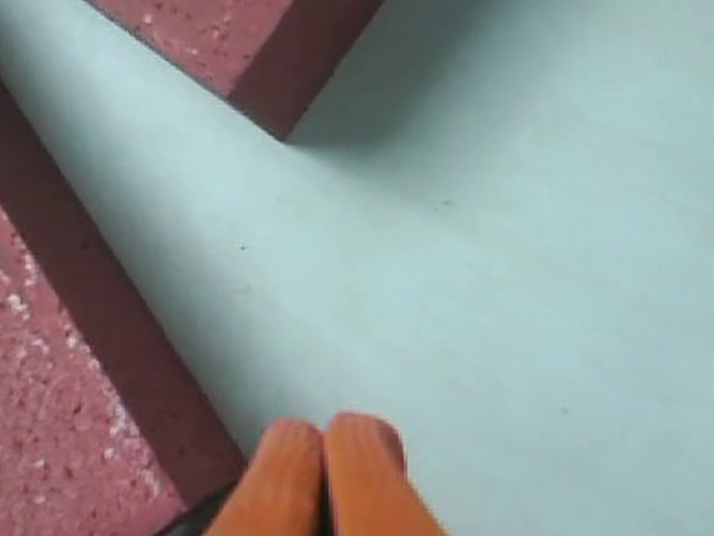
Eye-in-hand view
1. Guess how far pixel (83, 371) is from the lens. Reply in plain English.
I'd say 200 mm.
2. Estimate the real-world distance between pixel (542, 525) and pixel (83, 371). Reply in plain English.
About 117 mm, straight-line.
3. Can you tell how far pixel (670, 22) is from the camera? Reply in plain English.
That's 230 mm.
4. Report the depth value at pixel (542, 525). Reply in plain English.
The camera is 226 mm from pixel (542, 525).
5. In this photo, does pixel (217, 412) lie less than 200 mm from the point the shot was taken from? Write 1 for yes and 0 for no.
0
